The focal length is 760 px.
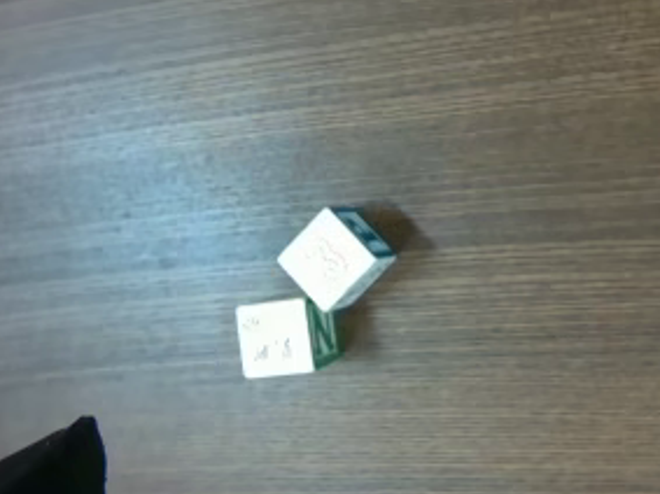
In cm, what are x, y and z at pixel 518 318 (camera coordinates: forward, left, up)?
(30.4, -7.7, -2.9)

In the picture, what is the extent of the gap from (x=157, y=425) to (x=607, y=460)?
0.200 metres

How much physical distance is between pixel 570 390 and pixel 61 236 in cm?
24.4

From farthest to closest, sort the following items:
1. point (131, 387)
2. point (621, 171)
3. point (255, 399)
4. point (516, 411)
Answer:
point (131, 387) → point (255, 399) → point (516, 411) → point (621, 171)

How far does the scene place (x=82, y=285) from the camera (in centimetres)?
38.0

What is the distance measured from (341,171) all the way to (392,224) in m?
0.033

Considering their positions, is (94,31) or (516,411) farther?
(94,31)

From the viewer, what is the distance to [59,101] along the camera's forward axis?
381 millimetres

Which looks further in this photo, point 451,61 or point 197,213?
point 197,213

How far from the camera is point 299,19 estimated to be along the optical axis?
33.4 cm

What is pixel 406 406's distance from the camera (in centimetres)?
32.3

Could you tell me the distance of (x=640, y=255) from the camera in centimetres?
28.4

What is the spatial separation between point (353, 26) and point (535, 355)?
15.9 centimetres

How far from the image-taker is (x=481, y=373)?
0.311 meters

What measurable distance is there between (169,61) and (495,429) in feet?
0.717

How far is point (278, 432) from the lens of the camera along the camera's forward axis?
0.345m

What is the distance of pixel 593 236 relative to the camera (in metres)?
0.291

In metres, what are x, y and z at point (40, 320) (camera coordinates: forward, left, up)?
(0.389, 0.133, -0.034)

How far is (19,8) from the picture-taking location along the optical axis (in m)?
0.388

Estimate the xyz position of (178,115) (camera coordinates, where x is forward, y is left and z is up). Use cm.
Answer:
(35.8, 6.7, 6.0)

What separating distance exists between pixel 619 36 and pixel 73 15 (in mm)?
253

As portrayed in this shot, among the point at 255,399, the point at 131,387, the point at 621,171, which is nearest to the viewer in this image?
the point at 621,171

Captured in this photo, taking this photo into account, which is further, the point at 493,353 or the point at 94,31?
the point at 94,31
